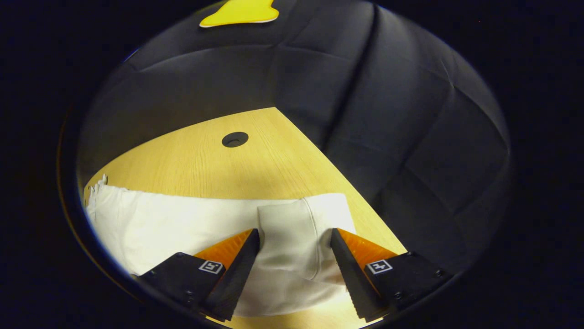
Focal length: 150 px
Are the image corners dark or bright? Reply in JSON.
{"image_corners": "dark"}
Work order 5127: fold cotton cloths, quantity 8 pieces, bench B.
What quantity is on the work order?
The work order lists a quantity of 8 pieces.
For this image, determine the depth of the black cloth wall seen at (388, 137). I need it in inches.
Close to 12.6 inches.
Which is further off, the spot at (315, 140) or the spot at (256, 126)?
It would be the spot at (315, 140).
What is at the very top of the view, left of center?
A bright yellow, rounded shape
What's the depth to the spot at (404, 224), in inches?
14.1 inches from the camera.
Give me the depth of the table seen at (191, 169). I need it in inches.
The table seen at (191, 169) sits about 7.3 inches away.
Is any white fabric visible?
Yes, white fabric is lying in the lower part of the view.
